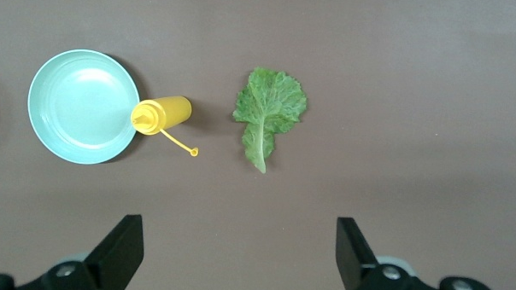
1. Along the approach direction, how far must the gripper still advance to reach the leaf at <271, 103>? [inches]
15.5 in
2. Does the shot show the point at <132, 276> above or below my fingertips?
below
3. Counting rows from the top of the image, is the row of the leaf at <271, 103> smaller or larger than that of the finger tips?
smaller
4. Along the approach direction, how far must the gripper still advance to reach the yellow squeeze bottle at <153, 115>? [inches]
10.7 in
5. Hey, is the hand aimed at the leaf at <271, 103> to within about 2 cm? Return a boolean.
false
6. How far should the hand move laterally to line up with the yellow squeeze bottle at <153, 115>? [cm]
13.2 cm to the left
